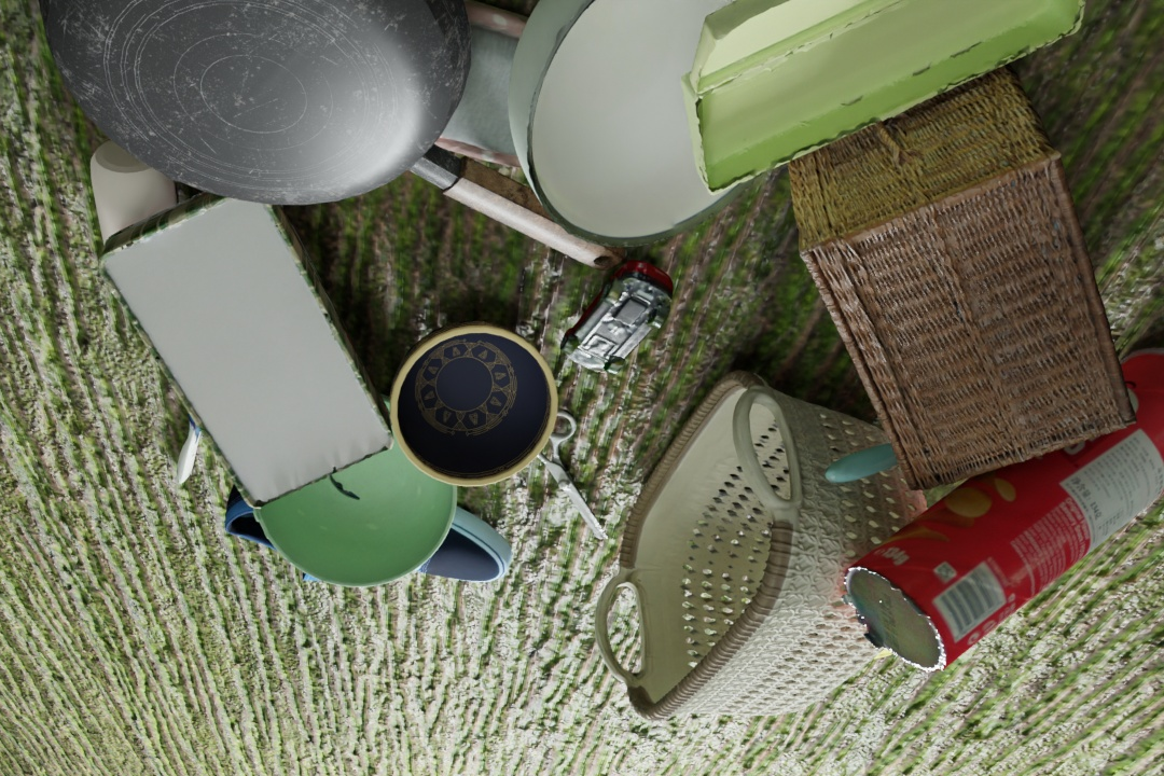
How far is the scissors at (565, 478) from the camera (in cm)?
76.9
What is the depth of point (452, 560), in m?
0.78
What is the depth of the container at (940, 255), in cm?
51.6
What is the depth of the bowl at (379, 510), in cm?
75.3
